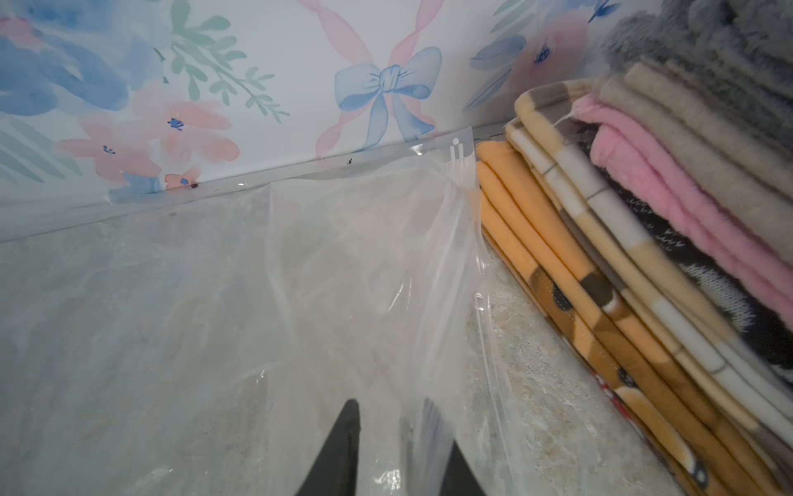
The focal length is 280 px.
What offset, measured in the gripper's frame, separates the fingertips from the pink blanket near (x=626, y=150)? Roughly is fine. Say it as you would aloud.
right by twenty centimetres, up by five centimetres, forward by eighteen centimetres
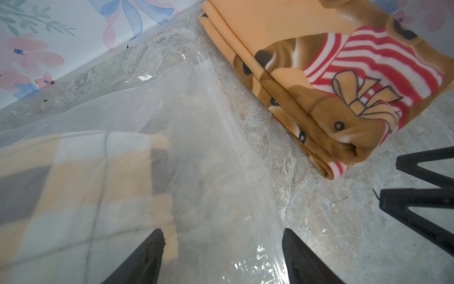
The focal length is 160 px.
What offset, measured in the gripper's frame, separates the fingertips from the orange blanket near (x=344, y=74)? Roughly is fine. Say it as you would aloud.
right by twenty-two centimetres, up by six centimetres, forward by twenty-four centimetres
